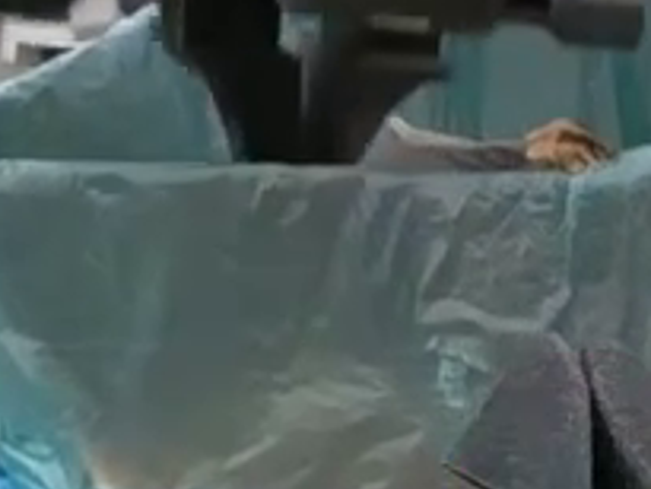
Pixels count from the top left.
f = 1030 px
The spot at pixel (636, 376) appears at a camera distance of 91 mm.
Of the spot at pixel (249, 68) and the spot at pixel (601, 392), the shallower in depth is the spot at pixel (601, 392).
As the crow flies, the spot at pixel (249, 68) to the spot at pixel (636, 376) is 181 mm.
Going straight from the spot at pixel (601, 392) to the spot at pixel (255, 49) covers 183 mm.
The spot at pixel (255, 49) is at a depth of 255 mm.
